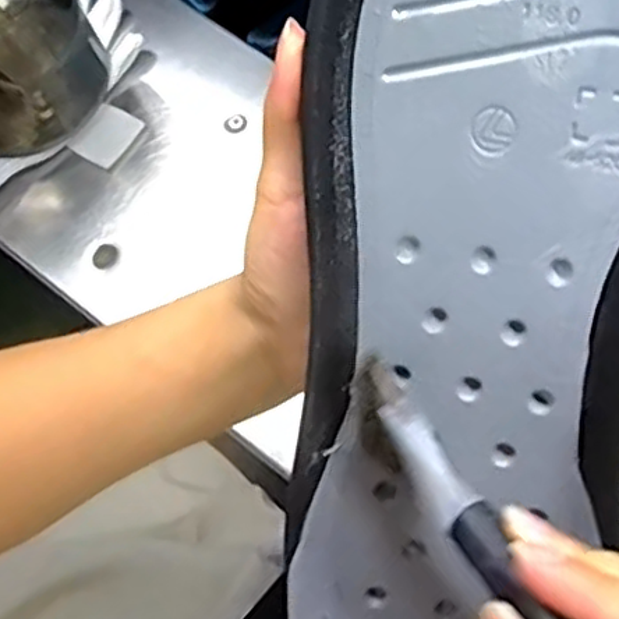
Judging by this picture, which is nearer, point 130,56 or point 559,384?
point 559,384

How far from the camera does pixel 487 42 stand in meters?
0.220

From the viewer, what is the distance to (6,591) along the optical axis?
501 millimetres

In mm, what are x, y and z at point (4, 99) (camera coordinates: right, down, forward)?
(-214, -151, 588)

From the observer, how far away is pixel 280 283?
0.270m

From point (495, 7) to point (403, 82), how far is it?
1.39 inches

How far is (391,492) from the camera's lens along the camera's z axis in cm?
28.1

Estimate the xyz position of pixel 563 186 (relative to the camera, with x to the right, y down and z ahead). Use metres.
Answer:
(0.076, -0.036, 0.229)

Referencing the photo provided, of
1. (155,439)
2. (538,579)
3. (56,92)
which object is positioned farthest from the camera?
(56,92)

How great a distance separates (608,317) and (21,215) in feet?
1.647

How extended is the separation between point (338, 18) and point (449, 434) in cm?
13.5

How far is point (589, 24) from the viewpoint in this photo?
21.0 cm

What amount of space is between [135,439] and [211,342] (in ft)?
0.162

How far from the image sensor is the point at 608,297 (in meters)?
0.233

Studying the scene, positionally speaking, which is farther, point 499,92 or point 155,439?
point 155,439

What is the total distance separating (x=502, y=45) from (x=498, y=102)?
0.017 meters

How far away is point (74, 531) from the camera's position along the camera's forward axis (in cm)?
52.5

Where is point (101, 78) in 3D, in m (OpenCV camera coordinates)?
(-0.158, -0.178, 0.620)

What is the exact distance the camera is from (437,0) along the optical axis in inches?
8.62

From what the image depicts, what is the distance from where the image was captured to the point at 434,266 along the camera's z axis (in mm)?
247

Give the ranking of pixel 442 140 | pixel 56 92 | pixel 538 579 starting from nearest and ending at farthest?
1. pixel 538 579
2. pixel 442 140
3. pixel 56 92

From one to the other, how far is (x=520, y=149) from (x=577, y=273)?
0.136 feet

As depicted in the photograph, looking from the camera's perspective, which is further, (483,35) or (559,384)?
(559,384)
